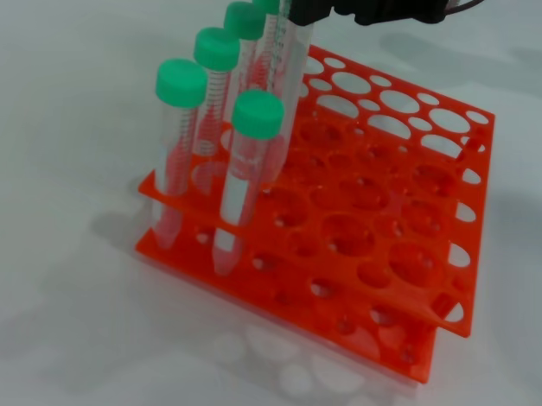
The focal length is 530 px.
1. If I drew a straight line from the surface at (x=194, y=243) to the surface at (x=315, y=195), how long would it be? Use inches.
approximately 2.9 inches
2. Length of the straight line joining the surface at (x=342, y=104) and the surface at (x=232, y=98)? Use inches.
approximately 4.9 inches
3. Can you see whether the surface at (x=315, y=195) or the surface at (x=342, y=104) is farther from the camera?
the surface at (x=342, y=104)
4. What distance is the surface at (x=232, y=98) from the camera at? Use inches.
approximately 11.2 inches
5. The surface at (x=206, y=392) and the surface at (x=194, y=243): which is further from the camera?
the surface at (x=194, y=243)
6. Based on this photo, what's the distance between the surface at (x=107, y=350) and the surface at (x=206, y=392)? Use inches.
approximately 2.0 inches
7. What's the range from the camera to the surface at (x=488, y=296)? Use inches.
approximately 13.1 inches
